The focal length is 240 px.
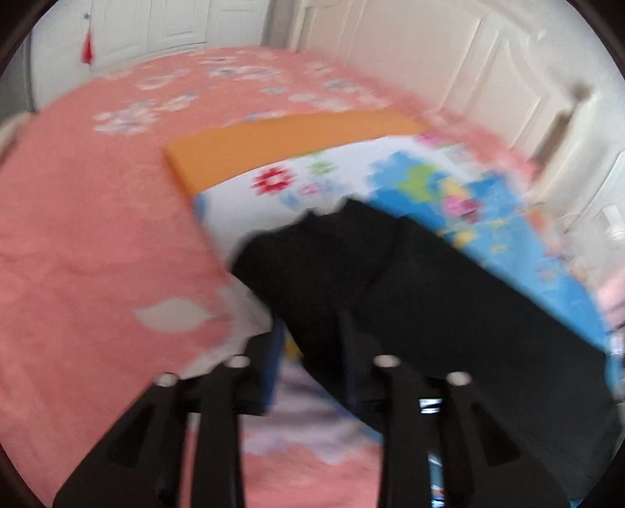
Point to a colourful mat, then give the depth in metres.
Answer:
[297, 152], 0.270 metres

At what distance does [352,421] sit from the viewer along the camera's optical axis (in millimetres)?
129

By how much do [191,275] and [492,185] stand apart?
559mm

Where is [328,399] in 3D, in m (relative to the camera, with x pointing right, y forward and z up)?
(0.011, 0.136, -0.091)

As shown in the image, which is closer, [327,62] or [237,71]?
[237,71]

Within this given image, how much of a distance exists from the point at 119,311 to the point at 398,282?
8.04 inches

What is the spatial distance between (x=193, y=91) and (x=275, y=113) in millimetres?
285

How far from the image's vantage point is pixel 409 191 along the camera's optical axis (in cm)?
28.2

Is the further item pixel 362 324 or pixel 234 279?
pixel 234 279

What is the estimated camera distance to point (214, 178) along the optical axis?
8.73 inches

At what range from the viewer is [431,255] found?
0.17 meters

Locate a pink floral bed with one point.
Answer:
[78,242]

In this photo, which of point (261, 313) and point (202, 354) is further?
point (261, 313)

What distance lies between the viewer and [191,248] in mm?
186

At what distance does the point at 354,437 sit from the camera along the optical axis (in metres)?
0.12

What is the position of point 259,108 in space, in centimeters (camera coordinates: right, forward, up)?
(-9.7, 37.6, 27.6)

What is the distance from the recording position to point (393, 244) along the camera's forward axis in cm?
17.0

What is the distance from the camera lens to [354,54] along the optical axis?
85.2cm

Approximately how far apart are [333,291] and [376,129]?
0.36 metres
